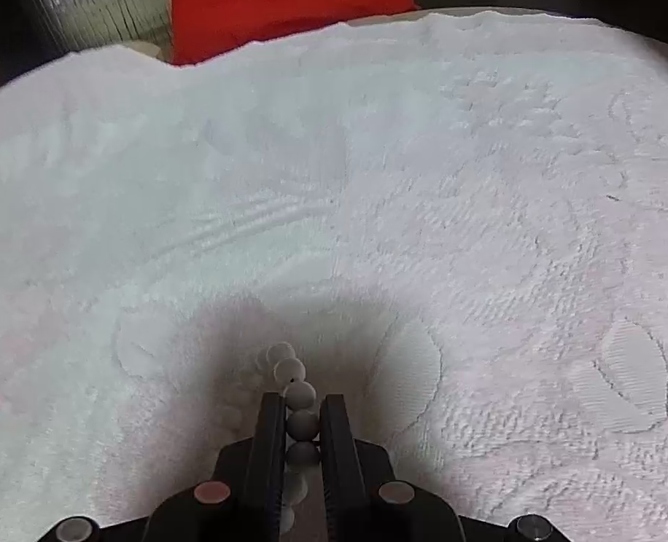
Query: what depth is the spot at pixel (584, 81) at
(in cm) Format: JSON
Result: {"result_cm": 29.5}
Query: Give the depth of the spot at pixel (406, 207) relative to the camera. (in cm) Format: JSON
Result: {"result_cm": 23.0}
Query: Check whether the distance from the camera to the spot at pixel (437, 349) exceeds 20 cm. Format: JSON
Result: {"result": false}
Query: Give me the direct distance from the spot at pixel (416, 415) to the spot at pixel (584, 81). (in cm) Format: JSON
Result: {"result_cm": 30.1}
